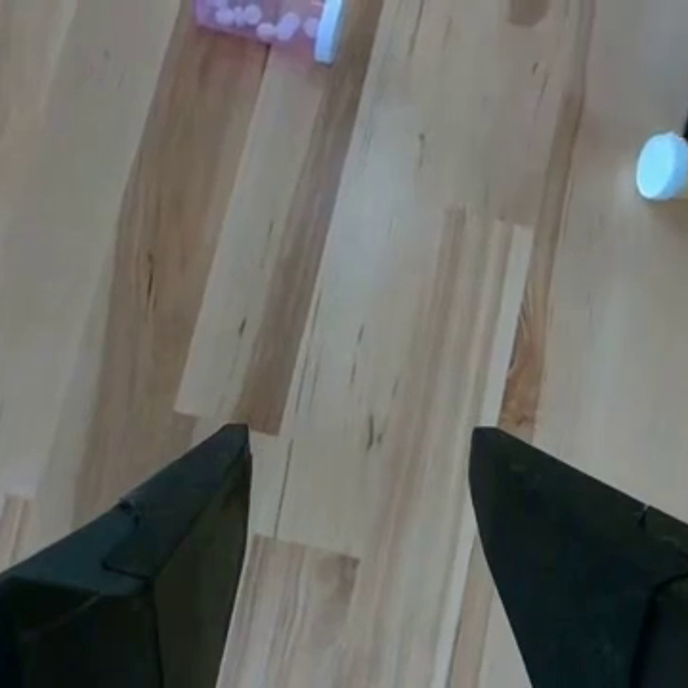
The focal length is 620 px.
finger-to-white cap @ <664, 167> gap:
0.227 metres
